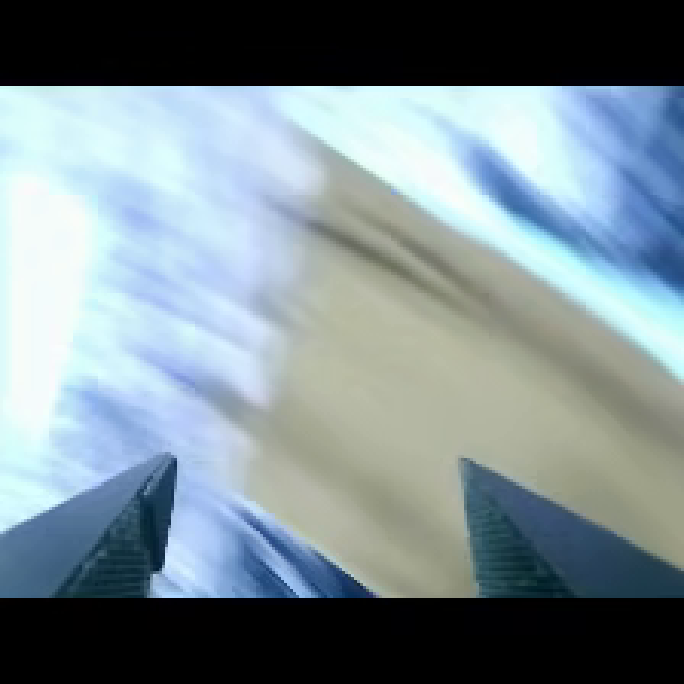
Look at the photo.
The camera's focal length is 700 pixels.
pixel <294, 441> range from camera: 50 cm
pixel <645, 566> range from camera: 11 cm
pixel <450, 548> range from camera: 44 cm
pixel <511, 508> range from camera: 14 cm
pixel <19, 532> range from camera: 11 cm
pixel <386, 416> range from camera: 46 cm
